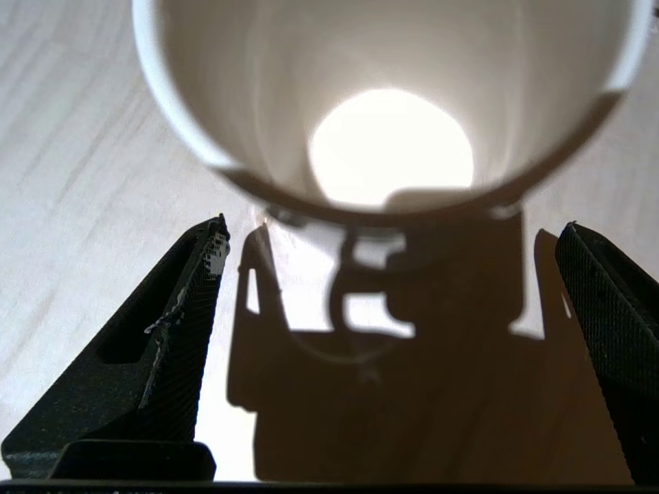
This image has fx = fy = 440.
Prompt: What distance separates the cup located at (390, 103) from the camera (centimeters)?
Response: 14.4 centimeters

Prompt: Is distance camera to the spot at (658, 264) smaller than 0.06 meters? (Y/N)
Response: N

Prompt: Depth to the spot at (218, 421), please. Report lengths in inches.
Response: 5.9 inches

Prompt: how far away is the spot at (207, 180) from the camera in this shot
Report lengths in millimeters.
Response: 161 millimeters

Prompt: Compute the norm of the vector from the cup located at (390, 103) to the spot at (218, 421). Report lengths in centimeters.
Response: 12.0 centimeters

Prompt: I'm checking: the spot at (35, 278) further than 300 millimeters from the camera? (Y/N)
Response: N

